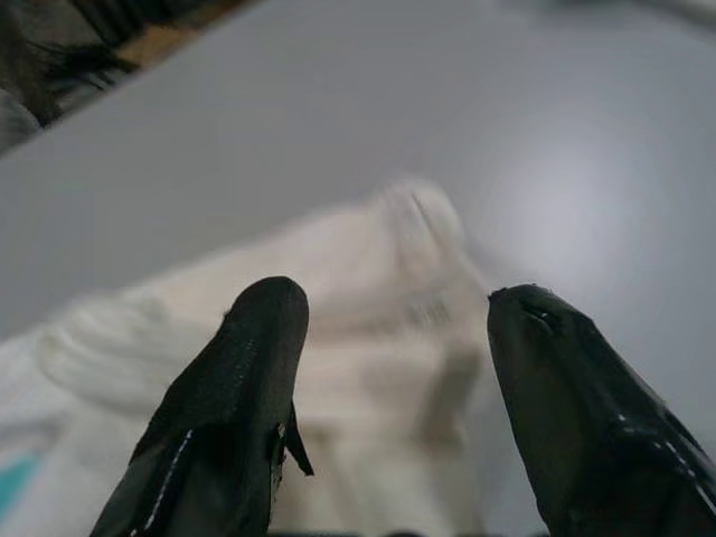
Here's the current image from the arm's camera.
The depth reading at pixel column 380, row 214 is 247 millimeters.
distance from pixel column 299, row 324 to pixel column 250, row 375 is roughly 31 millimeters
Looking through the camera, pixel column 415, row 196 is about 246 millimeters away.
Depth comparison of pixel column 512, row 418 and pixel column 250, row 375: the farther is pixel column 512, row 418.
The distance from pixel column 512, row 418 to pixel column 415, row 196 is 171 millimeters.
